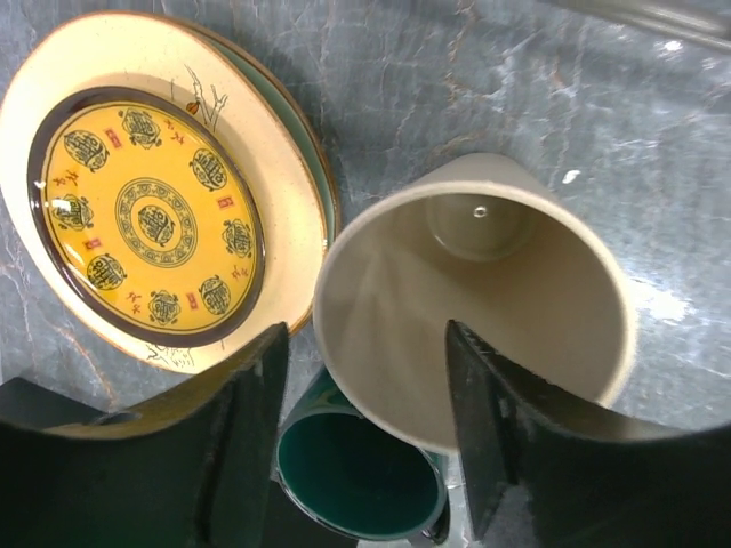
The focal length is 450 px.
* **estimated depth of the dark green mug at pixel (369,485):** 26.2 centimetres
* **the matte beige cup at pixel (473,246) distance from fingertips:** 11.6 centimetres
